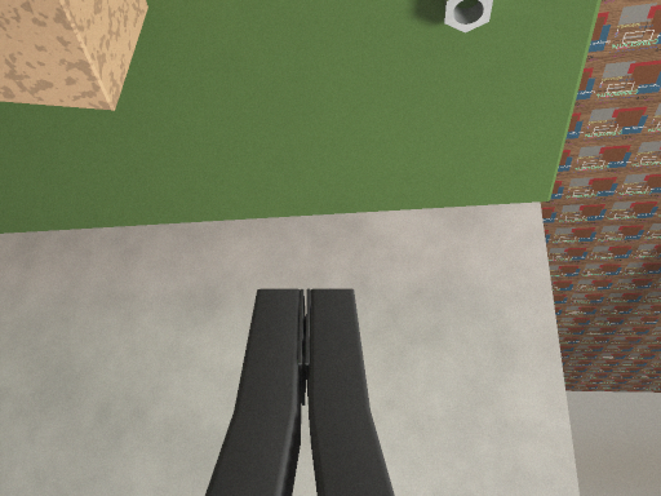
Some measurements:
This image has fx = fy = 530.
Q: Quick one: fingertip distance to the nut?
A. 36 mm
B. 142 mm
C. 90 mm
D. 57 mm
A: B.
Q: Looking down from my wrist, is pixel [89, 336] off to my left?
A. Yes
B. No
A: A.
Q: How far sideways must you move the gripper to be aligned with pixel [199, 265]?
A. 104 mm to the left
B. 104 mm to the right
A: A.
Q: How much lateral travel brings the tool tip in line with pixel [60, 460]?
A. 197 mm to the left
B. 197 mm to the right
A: A.
